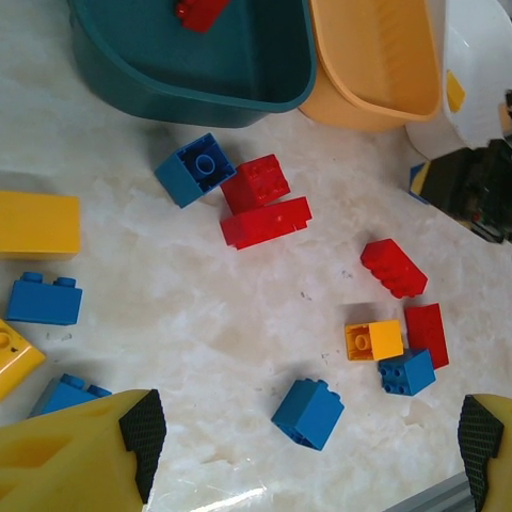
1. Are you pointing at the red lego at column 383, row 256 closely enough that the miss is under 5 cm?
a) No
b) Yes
a)
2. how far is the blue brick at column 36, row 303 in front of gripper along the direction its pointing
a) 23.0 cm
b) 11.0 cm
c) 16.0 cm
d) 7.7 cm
b)
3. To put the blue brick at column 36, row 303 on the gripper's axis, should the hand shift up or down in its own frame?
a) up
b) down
b)
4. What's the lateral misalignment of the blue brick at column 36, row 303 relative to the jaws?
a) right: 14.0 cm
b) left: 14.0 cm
b)
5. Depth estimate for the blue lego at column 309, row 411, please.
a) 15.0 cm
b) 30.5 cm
b)
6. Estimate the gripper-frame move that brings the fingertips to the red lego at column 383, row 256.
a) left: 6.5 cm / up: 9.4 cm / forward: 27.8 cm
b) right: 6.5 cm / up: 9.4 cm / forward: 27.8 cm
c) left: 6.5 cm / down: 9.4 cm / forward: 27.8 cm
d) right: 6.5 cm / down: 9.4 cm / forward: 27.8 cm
d)
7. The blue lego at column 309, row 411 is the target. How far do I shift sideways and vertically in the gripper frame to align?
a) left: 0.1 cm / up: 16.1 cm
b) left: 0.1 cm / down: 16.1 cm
b)
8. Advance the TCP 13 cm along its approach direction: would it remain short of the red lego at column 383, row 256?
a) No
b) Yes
b)
